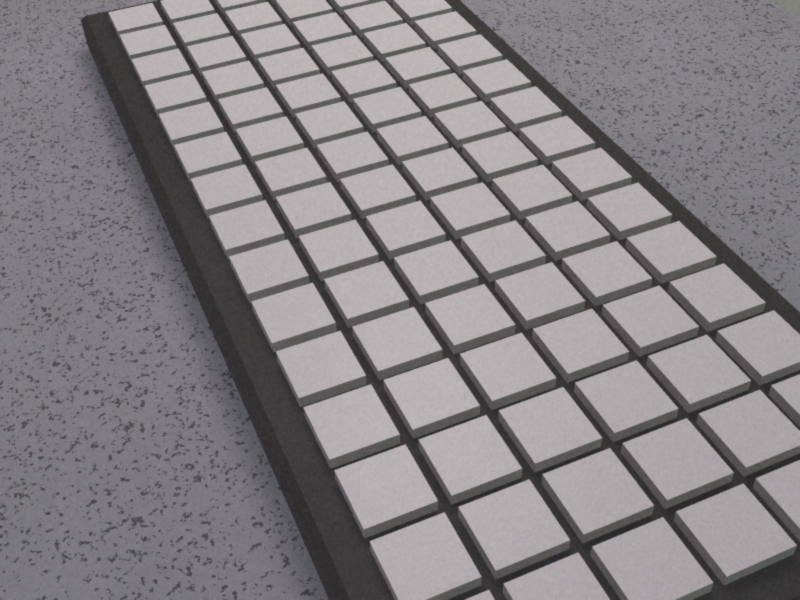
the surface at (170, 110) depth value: 0.32m
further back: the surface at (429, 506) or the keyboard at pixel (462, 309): the keyboard at pixel (462, 309)
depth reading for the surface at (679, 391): 0.22m
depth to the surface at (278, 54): 0.34m
